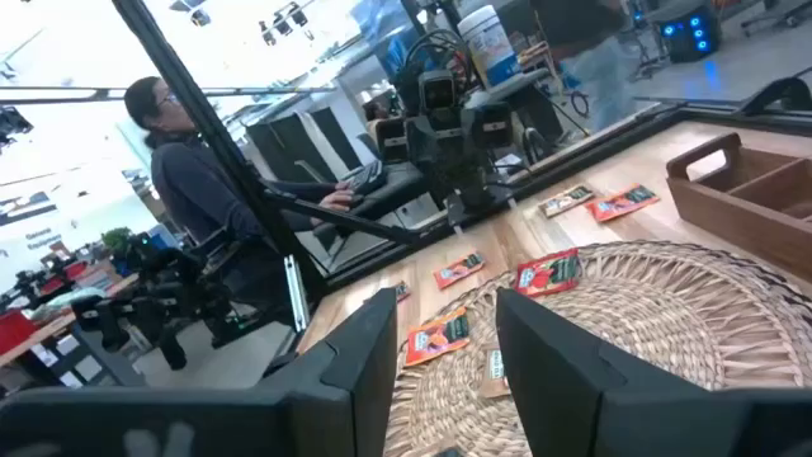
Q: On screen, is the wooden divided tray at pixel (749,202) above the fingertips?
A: Yes.
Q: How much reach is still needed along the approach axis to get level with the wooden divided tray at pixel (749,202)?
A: Approx. 0.217m.
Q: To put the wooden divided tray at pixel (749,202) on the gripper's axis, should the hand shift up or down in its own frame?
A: The gripper should go down.
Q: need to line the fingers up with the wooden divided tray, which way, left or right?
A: Right, I think.
